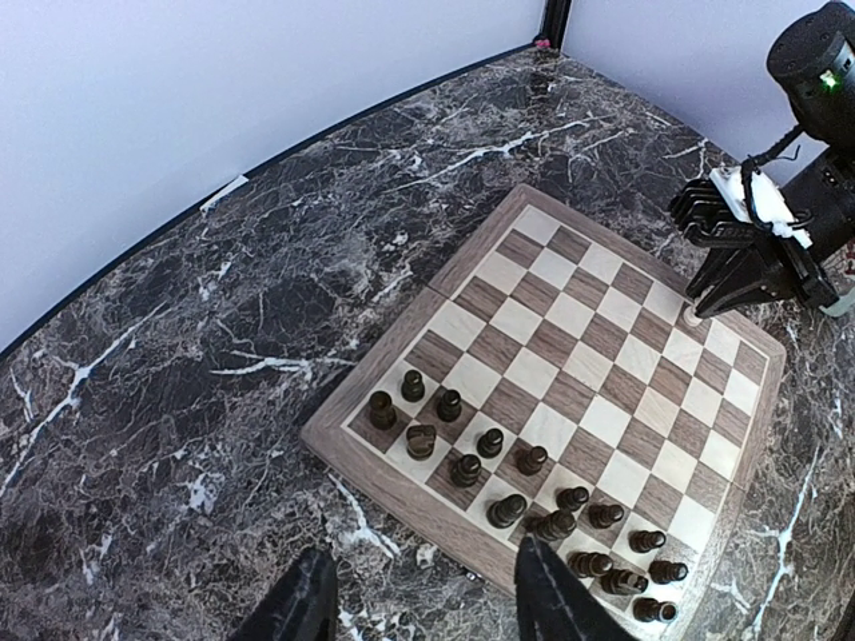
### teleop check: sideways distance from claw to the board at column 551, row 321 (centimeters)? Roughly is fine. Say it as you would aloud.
Nine centimetres to the right.

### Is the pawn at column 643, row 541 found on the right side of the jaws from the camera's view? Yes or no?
Yes.

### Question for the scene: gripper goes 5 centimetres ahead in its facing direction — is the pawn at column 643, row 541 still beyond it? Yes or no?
Yes.

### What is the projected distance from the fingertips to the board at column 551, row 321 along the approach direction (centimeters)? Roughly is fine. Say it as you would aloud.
Twenty-four centimetres.

